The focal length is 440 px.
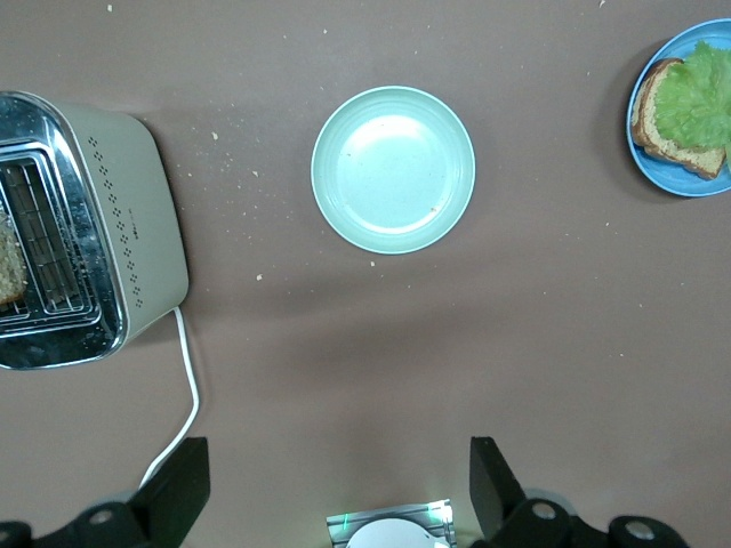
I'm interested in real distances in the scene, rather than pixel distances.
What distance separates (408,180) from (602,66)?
0.270 meters

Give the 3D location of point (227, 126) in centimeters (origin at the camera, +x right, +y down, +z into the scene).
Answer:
(-17.3, -18.7, 53.8)

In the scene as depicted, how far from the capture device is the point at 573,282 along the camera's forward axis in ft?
1.949

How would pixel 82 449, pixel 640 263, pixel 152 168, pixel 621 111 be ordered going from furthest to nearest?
1. pixel 82 449
2. pixel 640 263
3. pixel 621 111
4. pixel 152 168

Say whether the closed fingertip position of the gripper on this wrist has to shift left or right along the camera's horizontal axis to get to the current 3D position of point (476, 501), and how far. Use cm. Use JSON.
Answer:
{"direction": "right", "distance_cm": 4.5}

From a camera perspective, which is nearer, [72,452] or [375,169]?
[375,169]

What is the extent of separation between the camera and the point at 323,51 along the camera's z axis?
52.0 centimetres

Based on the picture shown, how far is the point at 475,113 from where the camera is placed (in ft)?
1.769

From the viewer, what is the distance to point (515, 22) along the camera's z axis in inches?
20.27

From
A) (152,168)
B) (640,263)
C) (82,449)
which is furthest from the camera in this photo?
(82,449)

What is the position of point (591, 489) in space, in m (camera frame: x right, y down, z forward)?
(0.342, 0.325, 0.676)

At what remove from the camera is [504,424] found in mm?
646

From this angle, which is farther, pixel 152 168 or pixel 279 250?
pixel 279 250

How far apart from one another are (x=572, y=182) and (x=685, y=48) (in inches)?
7.54

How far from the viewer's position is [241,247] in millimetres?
576

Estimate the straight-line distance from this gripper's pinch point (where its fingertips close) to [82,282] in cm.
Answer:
34.8

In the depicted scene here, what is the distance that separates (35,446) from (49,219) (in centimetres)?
44.4

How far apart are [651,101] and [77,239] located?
2.036ft

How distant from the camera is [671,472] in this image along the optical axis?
0.670 meters

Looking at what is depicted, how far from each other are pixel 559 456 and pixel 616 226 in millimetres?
347

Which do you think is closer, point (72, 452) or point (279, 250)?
point (279, 250)

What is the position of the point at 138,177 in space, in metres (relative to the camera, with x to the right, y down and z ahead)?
(-0.247, -0.108, 0.471)

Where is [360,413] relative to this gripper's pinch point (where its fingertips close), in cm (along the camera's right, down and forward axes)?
(-0.2, 13.3, 47.4)

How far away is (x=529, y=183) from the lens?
561 millimetres

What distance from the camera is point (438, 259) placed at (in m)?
0.584

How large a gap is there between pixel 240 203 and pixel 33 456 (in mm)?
493

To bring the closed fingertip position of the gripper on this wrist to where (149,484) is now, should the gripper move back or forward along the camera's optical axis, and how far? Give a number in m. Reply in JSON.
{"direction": "back", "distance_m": 0.046}
